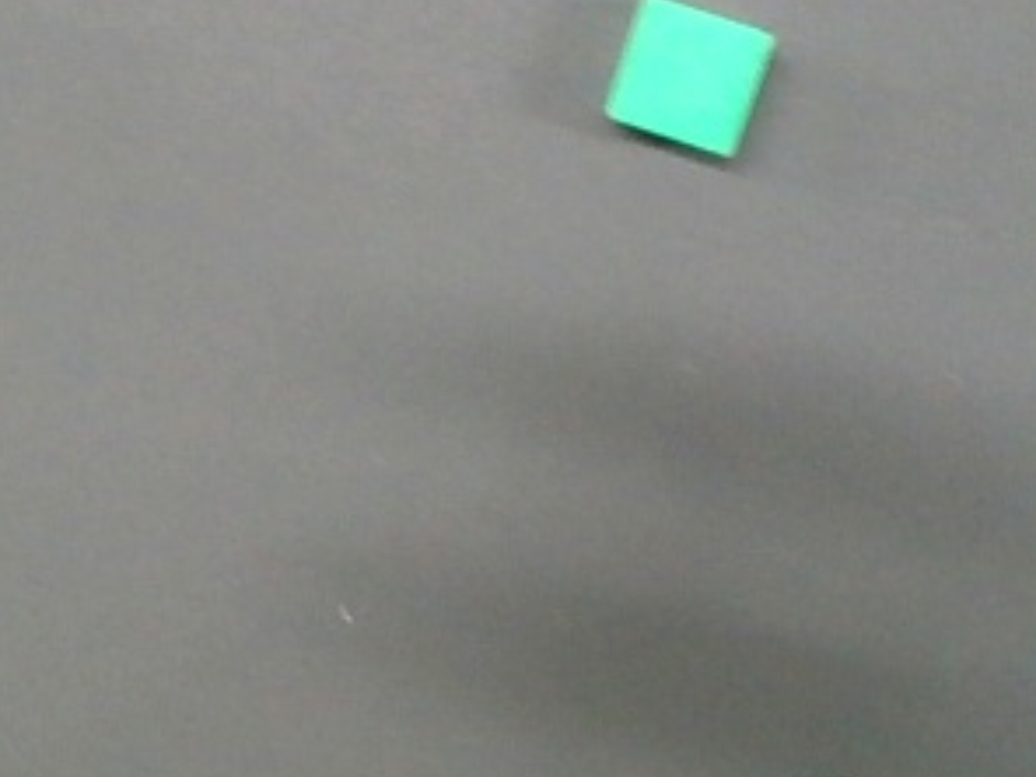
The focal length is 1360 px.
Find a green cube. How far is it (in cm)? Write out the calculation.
Pixel: (691, 75)
Endpoints: (625, 55), (755, 98)
Size in pixels = √((755 − 625)² + (98 − 55)²) = 137 px
True size ≈ 3.8 cm
Distance = focal length × true size / size in pixels = 1360 × 3.8 / 137 = 37.7 cm
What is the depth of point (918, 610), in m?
0.433
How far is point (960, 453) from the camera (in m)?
0.421
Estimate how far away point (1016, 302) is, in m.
0.410
